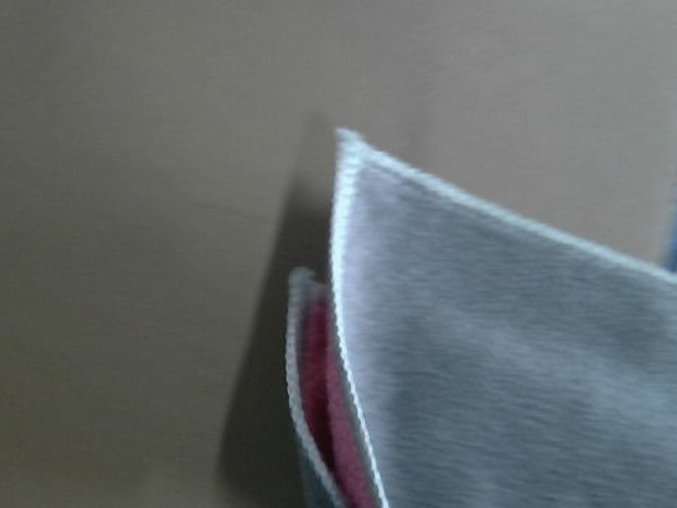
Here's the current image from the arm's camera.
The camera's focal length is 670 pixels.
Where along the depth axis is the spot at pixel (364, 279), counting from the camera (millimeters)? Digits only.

196

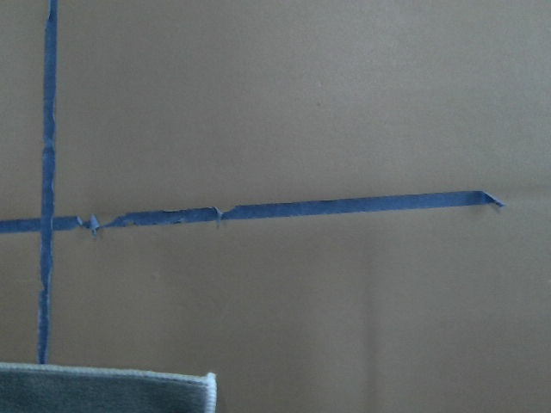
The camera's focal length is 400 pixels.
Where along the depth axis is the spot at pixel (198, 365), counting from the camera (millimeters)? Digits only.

272

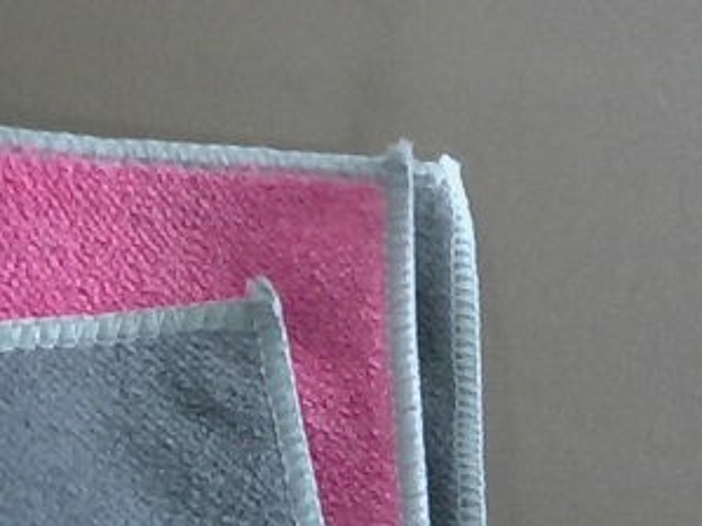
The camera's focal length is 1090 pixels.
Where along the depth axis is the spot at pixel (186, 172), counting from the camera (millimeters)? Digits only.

245

